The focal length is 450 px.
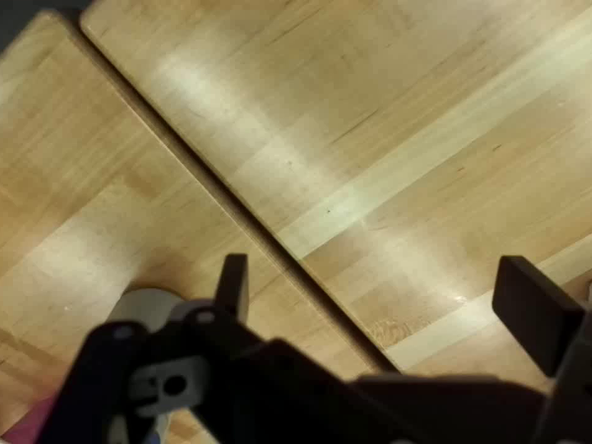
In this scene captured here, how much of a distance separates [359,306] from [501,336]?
0.114m

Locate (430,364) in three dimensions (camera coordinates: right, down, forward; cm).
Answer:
(10.8, 11.5, 36.6)

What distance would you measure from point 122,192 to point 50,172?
4.8 centimetres

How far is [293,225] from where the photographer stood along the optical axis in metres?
0.314

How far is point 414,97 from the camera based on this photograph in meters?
0.274

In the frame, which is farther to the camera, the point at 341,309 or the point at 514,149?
the point at 341,309

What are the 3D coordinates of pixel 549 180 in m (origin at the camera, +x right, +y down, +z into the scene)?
(0.164, -0.027, 0.295)

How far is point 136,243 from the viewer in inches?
12.63

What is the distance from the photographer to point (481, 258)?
1.055 ft

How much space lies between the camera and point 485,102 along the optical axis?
275 mm

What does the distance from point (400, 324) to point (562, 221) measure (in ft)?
0.437

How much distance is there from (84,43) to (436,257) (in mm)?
266

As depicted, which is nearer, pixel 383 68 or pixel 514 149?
pixel 383 68

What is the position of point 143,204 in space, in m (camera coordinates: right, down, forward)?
(-0.104, -0.012, 0.309)

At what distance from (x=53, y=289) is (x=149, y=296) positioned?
7.8 cm

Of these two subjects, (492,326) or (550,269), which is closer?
(550,269)

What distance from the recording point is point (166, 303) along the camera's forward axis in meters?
0.322

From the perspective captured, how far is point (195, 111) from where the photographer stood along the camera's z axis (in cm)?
28.1

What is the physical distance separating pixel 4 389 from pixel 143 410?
0.357 metres

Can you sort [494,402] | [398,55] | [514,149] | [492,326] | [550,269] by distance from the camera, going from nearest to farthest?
1. [494,402]
2. [398,55]
3. [514,149]
4. [550,269]
5. [492,326]

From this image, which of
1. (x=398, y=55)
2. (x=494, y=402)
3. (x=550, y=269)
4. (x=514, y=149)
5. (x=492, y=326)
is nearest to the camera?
(x=494, y=402)

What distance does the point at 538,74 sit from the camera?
10.52 inches

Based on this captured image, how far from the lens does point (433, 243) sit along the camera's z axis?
1.042 feet
